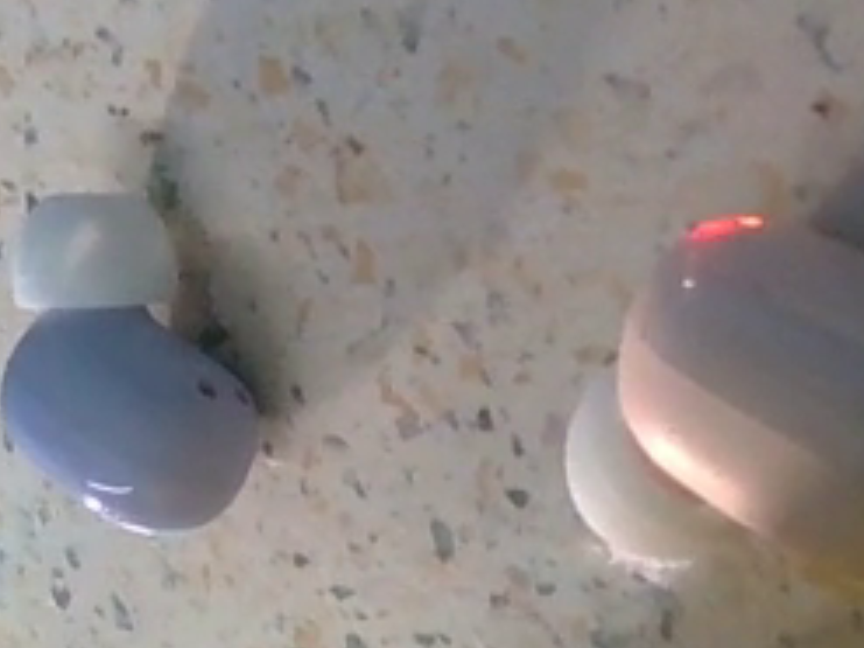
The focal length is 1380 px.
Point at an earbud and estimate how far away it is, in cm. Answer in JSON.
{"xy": [120, 408], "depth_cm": 10.0}
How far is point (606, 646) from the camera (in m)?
0.094
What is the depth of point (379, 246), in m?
0.096
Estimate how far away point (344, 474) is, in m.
0.105
